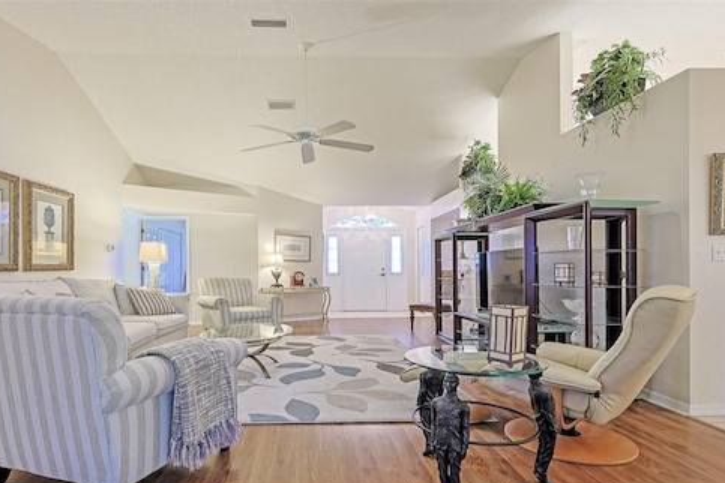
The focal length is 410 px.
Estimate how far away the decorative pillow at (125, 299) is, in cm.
464.8
